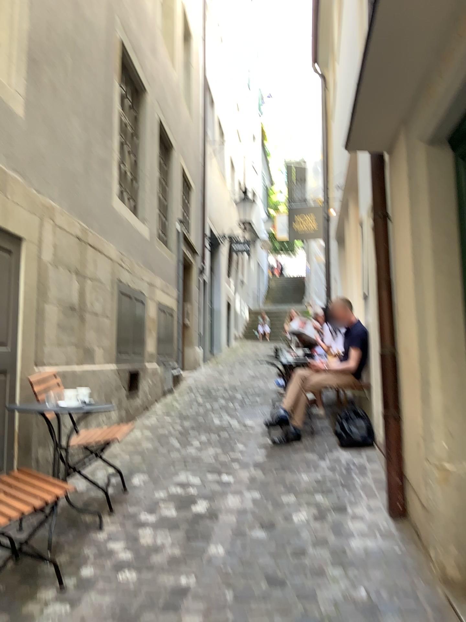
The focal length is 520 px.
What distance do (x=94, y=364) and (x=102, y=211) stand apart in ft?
4.70

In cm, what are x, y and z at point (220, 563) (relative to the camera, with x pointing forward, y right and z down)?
(267, -7, 131)

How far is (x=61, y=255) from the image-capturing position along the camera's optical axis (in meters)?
3.96

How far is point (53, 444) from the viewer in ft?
9.77

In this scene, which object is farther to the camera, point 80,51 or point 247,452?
point 247,452

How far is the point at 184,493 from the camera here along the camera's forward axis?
3695mm

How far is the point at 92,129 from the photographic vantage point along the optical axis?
15.1ft

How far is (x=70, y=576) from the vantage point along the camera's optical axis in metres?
2.51

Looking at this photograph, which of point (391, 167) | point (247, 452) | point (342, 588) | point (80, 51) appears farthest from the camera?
point (247, 452)

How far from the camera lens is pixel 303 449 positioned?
4.73 metres

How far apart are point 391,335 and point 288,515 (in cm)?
130

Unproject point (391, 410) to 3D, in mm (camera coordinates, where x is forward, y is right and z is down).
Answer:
(3188, 966, 624)

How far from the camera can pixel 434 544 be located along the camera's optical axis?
252 centimetres

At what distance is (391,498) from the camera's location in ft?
10.3

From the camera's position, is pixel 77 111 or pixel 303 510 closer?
pixel 303 510

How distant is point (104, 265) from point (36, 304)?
58.4 inches

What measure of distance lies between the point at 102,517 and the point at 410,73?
117 inches

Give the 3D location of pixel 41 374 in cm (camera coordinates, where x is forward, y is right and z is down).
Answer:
(303, -113, 38)

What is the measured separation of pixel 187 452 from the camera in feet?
15.5

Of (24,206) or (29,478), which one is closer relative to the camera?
(29,478)

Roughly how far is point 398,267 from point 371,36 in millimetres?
1371

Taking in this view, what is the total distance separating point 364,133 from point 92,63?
2797 mm

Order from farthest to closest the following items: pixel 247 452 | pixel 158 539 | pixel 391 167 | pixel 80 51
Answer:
1. pixel 247 452
2. pixel 80 51
3. pixel 391 167
4. pixel 158 539
